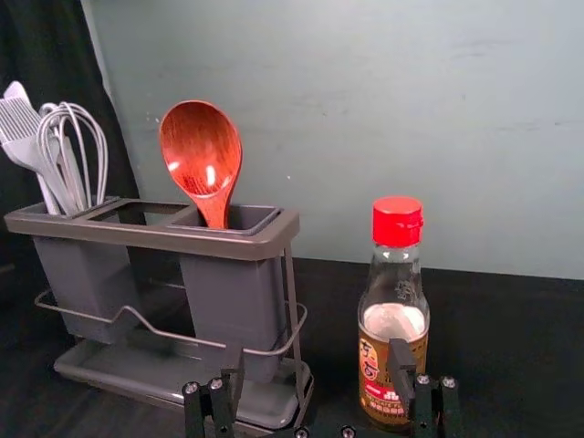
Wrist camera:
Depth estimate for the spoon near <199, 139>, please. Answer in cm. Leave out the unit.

26.0

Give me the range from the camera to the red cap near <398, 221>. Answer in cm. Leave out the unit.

20.7

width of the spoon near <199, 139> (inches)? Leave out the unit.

2.2

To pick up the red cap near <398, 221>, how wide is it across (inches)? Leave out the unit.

1.1

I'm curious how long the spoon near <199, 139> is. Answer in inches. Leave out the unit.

3.1

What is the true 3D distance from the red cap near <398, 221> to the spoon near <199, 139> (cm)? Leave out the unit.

15.1

